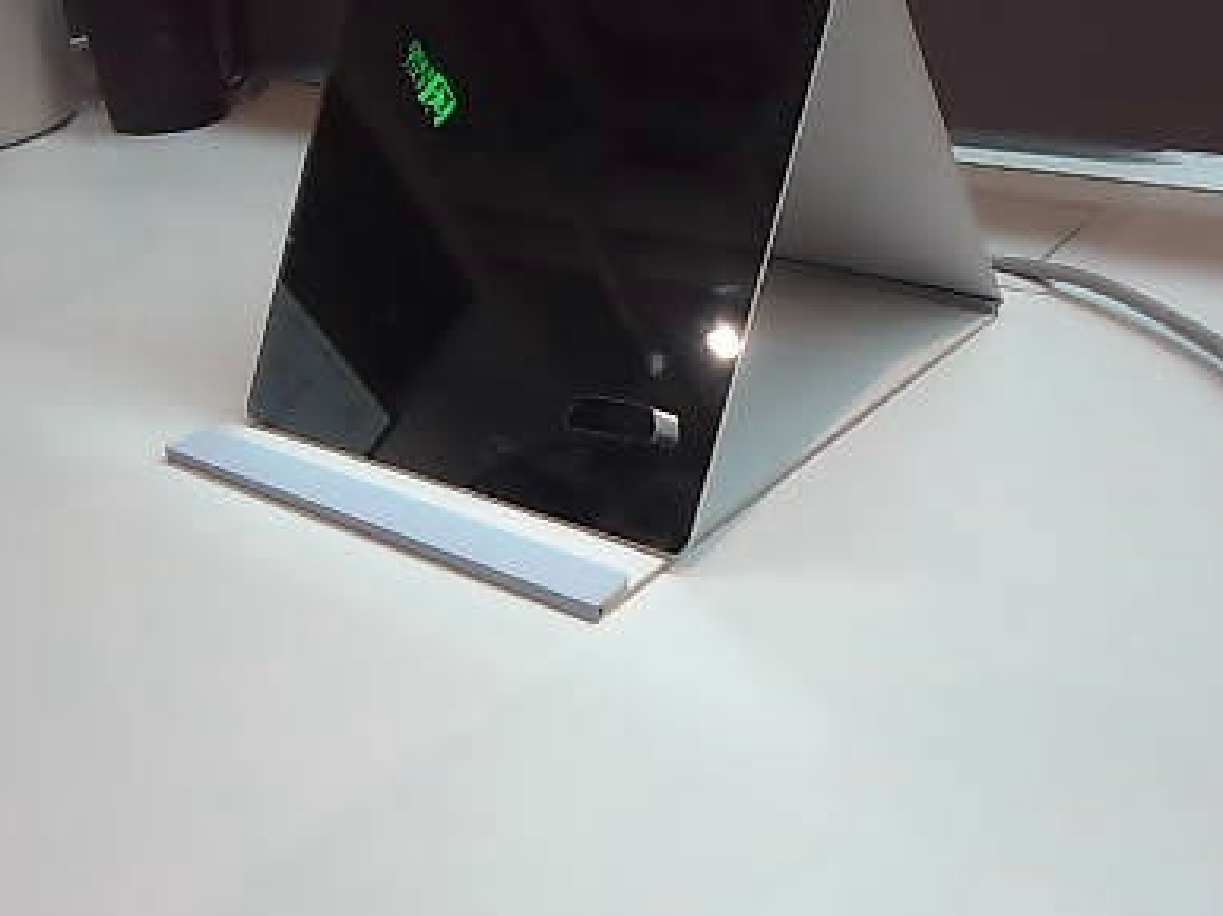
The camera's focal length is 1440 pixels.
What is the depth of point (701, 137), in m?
0.43
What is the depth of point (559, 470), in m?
0.46
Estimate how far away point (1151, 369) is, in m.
0.53
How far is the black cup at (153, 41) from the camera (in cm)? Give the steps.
Physical size ≈ 9.2 cm
Edge pixels: (94, 47), (245, 32)
Apparent size = √((245 - 94)² + (47 - 32)²) = 152 px
Distance from the camera = focal length × physical size / apparent size = 1440 × 9.2 / 152 = 87.2 cm
